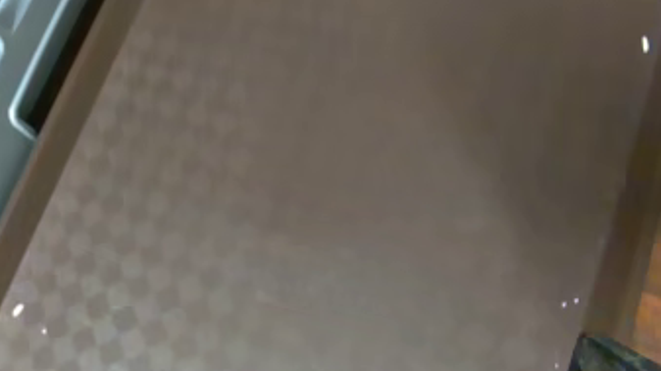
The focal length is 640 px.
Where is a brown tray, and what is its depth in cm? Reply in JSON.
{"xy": [363, 130], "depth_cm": 31.7}
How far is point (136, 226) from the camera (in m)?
0.34
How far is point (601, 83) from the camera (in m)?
0.29
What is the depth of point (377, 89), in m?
0.32
